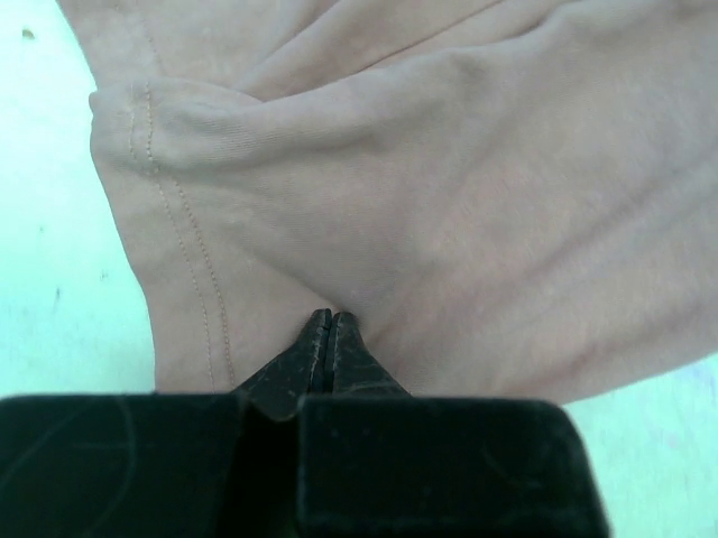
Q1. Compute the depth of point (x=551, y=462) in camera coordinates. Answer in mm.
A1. 31

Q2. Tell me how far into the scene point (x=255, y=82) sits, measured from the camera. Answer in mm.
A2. 154

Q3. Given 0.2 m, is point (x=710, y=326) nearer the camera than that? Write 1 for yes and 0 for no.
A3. 1

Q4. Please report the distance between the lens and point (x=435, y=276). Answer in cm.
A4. 14.0

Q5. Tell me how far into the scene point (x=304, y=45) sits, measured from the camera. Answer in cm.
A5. 15.1

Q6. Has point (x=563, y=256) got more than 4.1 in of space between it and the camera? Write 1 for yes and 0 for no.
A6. 1

